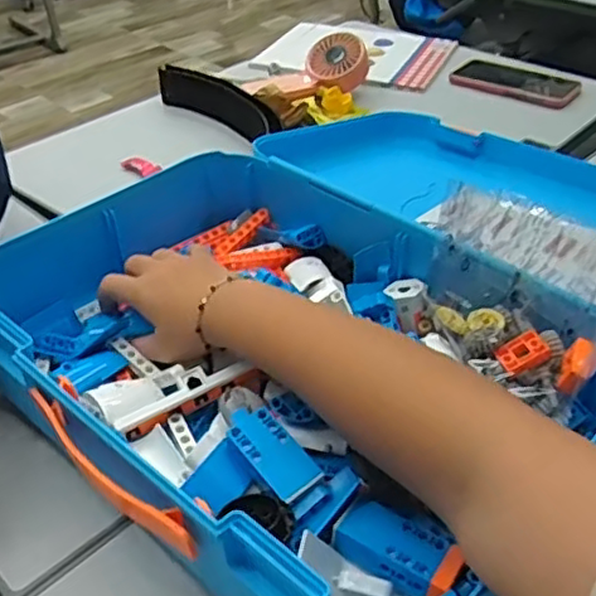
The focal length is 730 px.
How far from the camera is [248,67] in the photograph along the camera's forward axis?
3.387 feet

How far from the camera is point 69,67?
2.470 meters

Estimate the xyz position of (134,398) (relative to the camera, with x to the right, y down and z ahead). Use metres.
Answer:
(-0.112, 0.069, 0.506)

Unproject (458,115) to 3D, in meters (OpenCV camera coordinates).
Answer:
(0.210, -0.240, 0.947)

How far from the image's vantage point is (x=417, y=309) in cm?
55.2

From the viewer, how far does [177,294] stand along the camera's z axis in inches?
20.54

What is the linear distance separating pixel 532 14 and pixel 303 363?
114.6 centimetres

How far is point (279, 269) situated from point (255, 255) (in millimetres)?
23

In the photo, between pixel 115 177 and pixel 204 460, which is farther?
pixel 115 177

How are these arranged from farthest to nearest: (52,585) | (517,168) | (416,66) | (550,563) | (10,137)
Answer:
(10,137) → (416,66) → (517,168) → (52,585) → (550,563)

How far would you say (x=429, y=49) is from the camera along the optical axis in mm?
1059

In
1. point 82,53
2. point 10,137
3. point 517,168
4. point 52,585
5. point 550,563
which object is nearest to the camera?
point 550,563

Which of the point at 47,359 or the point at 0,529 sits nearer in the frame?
the point at 0,529

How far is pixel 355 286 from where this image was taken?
579mm

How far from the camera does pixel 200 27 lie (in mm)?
2646

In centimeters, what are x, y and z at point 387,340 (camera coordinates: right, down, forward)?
(4.9, 2.3, 39.7)

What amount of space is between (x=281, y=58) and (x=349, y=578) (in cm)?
82.6

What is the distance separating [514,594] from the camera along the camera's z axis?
0.303 metres

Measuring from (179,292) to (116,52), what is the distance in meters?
2.236

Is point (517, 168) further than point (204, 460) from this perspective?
Yes

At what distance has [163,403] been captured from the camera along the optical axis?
49.7 centimetres

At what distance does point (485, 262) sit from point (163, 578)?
0.977 feet

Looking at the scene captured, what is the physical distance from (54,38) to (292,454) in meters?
2.437
